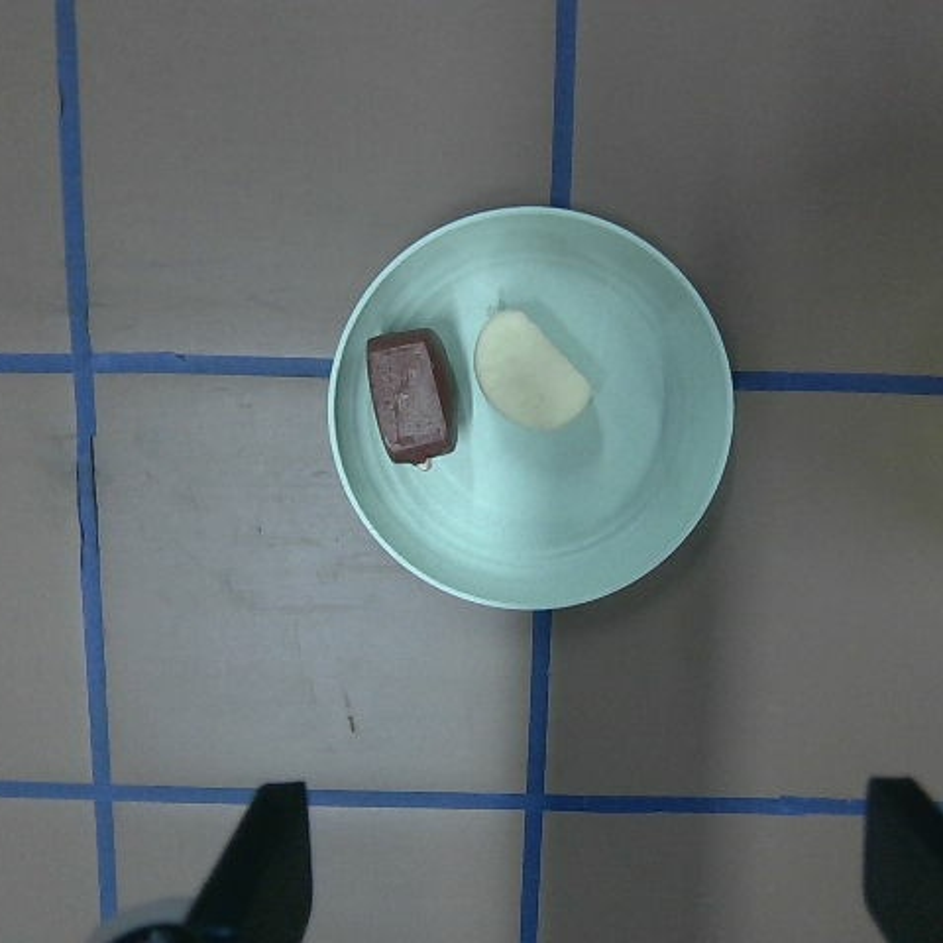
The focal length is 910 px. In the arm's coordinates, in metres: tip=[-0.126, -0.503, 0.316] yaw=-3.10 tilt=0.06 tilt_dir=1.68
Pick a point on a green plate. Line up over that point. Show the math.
Green plate: pixel (529, 519)
Where the gripper would land: (531, 480)
Error right in the picture ≈ -0.002 m
Error up in the picture ≈ -0.021 m
Picture right, in the arm's axes = (cos(yaw), sin(yaw)) = (cos(-3.10), sin(-3.10)) = (-0.999, -0.042)
Picture up, in the arm's axes = (-sin(yaw), cos(yaw)) = (0.042, -0.999)
Move = error right × picture right + error up × picture up = -0.002 × (-0.999, -0.042) + (-0.021) × (0.042, -0.999) = (0.001, 0.021) m
Goal = tip + move = (-0.126, -0.503) + (0.001, 0.021) = (-0.125, -0.482) m
Distance to move = √(0.001² + 0.021²) = 0.021 m
Lined up to begin with (within 0.02 m)? 0.021 ≥ 0.02, so no
